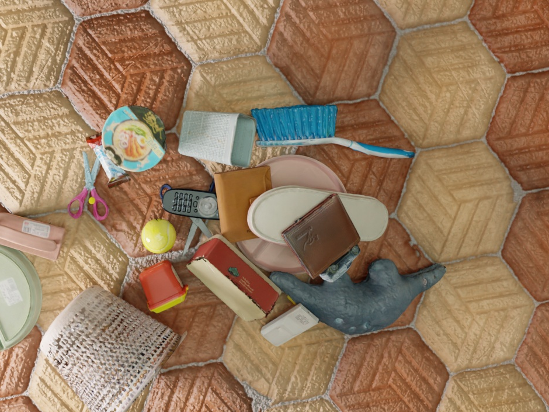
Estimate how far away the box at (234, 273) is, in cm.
98.7
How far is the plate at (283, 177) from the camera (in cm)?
102.2
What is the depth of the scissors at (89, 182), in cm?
100.6
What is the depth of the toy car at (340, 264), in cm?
97.3
